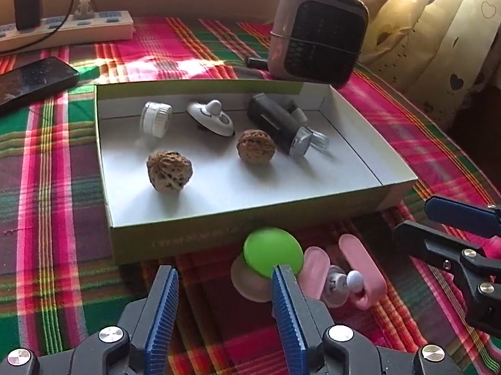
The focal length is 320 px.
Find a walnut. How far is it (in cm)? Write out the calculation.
Pixel: (168, 167)
Endpoints: (148, 171), (192, 171)
Span in the image = 192 - 148 = 44 px
Real span ≈ 2.8 cm
Depth = focal length × real span / span in the image = 320 × 2.8 / 44 = 20.4 cm
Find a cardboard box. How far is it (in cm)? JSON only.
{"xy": [230, 197], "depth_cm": 22.0}
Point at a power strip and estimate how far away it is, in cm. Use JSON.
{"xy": [108, 27], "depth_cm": 36.7}
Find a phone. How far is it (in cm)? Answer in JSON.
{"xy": [37, 80], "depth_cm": 26.5}
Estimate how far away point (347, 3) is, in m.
0.30
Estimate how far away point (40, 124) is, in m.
0.24
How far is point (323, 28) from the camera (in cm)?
31.9
